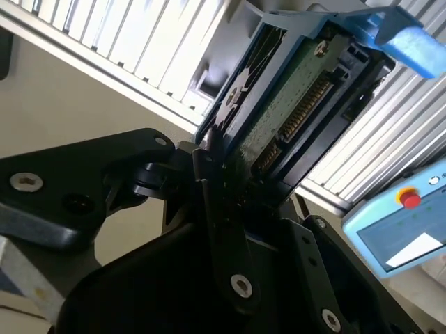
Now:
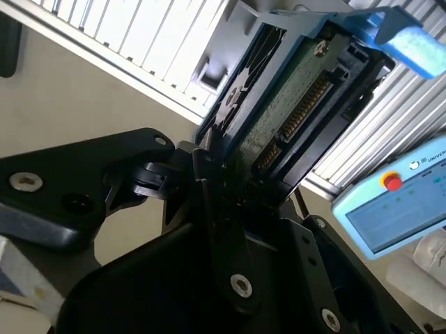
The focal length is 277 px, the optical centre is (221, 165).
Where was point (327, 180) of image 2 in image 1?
[337, 195]
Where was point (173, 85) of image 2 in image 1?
[169, 94]
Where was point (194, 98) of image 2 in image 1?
[192, 107]
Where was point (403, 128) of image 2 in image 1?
[421, 139]
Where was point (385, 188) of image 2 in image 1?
[401, 205]
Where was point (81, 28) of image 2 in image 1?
[66, 31]
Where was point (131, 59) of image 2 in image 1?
[122, 65]
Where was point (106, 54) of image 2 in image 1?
[94, 59]
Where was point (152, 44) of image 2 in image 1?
[145, 48]
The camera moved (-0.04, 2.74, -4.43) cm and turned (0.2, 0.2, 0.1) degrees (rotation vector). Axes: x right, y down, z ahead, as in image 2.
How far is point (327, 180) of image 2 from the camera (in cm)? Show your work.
Same point in image 1: (337, 195)
Lens distortion: small
With the camera's turn undone = (337, 195) rotated by (-0.2, -0.2, -0.1) degrees = (336, 196)
Shift in y = 196 - 180 = 16 px
Pixels from centre = 196 - 165 = 31 px
Depth = (focal length · move down - pixels from centre · move ahead) / shift = (277 · 2.74 - 31 · (-4.43)) / 16 = (758.98 - (-137.33)) / 16 = 896.31 / 16 = 56.0 cm
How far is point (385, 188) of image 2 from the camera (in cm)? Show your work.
Same point in image 1: (401, 205)
Lens distortion: small
With the camera's turn undone = (401, 205) rotated by (-0.2, -0.2, -0.1) degrees = (400, 206)
Shift in y = 206 - 188 = 18 px
Pixels from centre = 206 - 165 = 41 px
Depth = (focal length · move down - pixels from centre · move ahead) / shift = (277 · 2.74 - 41 · (-4.43)) / 18 = (758.98 - (-181.63)) / 18 = 940.61 / 18 = 52.3 cm
